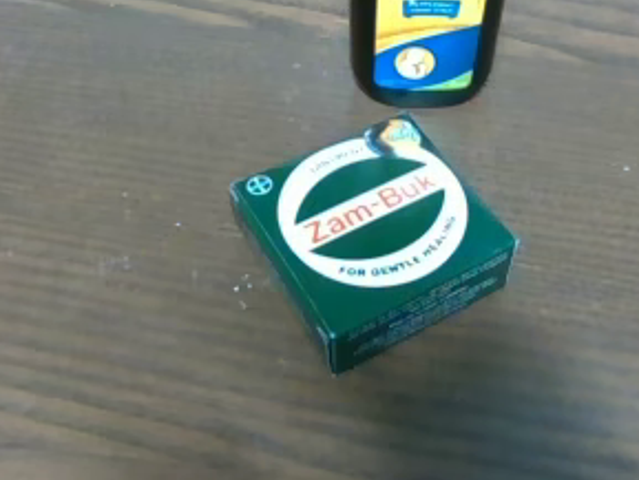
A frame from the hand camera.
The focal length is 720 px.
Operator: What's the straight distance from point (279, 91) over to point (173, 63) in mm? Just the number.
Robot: 45
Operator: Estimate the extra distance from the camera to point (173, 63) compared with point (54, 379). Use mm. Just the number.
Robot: 78
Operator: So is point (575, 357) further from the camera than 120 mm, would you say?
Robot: Yes
